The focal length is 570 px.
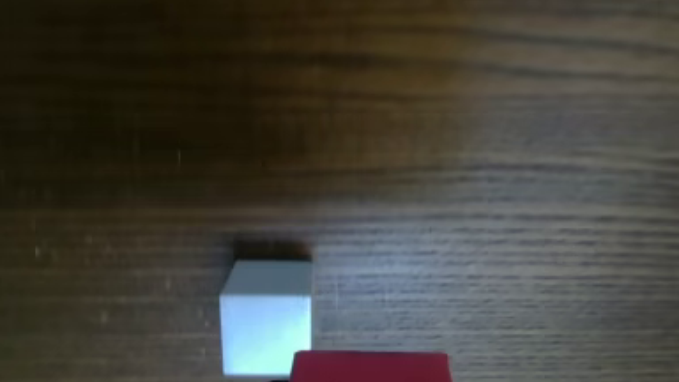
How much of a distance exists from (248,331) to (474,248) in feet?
0.253

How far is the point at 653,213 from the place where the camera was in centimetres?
18.3

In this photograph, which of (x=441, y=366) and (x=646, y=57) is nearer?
(x=441, y=366)

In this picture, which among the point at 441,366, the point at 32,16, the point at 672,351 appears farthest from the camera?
the point at 672,351

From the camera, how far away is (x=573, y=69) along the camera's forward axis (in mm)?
172

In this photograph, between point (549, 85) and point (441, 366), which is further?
point (549, 85)

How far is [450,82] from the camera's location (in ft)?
0.565

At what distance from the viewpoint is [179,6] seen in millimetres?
167

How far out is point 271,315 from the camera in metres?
0.157

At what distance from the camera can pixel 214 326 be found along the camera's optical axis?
19.1 cm

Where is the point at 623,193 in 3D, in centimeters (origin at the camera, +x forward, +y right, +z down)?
(18.1, 9.2, 0.1)

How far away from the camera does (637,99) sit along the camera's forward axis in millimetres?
174

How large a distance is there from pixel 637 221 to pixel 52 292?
0.192 m

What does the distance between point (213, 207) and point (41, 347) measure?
3.02 inches

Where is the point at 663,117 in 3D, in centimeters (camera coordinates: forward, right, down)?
(17.5, 10.2, -2.3)

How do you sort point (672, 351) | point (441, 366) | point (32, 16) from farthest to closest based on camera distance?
point (672, 351)
point (32, 16)
point (441, 366)

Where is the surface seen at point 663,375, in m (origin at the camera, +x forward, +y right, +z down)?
(0.198, 0.116, 0.066)

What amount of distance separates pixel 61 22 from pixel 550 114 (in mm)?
147

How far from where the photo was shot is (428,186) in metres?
0.180

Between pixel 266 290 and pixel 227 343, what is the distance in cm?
1.8

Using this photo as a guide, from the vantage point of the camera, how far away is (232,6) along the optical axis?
0.167 m

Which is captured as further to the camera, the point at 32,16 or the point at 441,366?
the point at 32,16

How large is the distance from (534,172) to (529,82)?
0.028 metres
